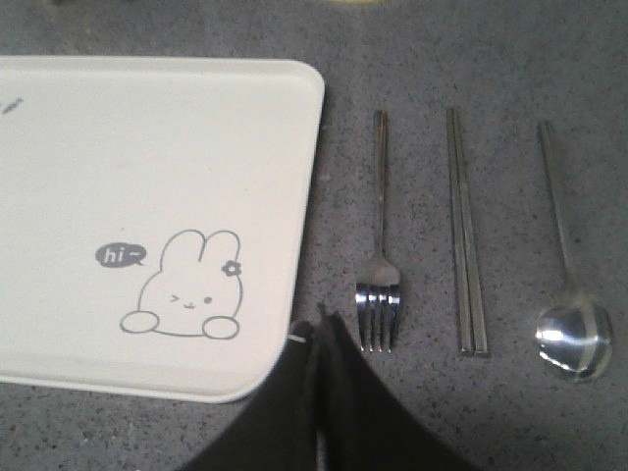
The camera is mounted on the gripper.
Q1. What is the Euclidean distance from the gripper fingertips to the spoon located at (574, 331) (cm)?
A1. approximately 19.3 centimetres

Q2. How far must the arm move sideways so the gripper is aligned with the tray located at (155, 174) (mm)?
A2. left: 113 millimetres

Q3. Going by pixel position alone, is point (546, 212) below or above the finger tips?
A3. above

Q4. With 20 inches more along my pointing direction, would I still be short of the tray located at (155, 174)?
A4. nope

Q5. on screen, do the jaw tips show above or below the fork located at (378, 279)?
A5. below

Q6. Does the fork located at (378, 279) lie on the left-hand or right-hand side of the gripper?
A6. right

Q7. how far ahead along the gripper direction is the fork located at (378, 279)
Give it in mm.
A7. approximately 151 millimetres

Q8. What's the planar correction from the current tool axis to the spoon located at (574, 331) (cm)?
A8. right: 13.3 centimetres; down: 7.0 centimetres

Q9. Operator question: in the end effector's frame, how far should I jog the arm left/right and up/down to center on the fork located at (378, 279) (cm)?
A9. right: 3.5 centimetres; down: 5.6 centimetres

